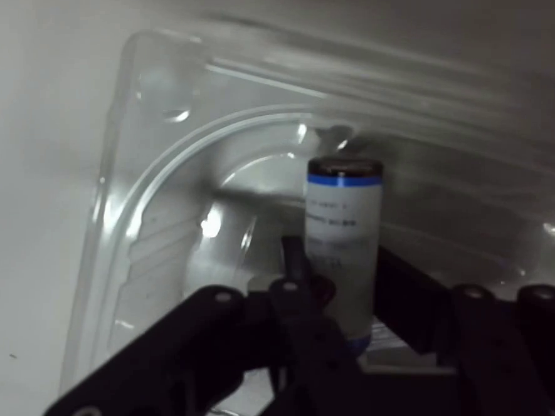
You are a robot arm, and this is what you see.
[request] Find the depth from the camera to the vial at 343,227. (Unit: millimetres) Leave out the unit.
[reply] 143
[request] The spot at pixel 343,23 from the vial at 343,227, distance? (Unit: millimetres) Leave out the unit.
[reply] 73
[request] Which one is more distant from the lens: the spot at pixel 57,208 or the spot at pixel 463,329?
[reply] spot at pixel 57,208
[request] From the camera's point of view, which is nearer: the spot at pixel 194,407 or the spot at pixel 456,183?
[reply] spot at pixel 194,407
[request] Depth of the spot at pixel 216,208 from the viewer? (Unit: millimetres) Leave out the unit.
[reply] 177
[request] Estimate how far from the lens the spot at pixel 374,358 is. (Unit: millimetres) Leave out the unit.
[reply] 186
